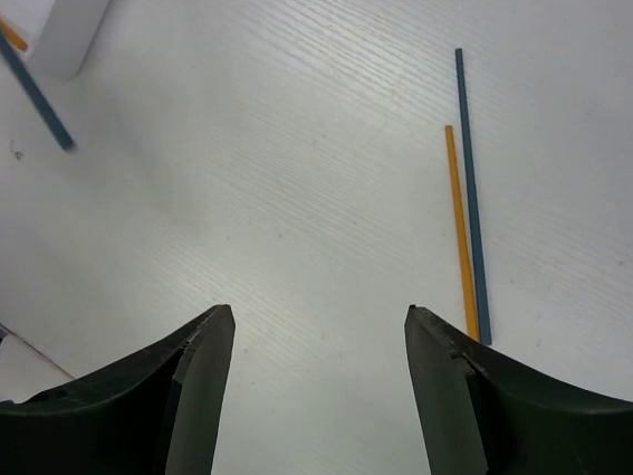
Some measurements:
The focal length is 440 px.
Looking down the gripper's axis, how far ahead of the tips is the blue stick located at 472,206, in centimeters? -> 12.2 cm
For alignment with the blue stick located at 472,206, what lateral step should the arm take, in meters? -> right: 0.097 m
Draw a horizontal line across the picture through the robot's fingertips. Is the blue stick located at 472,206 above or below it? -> above
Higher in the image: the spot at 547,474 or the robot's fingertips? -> the robot's fingertips
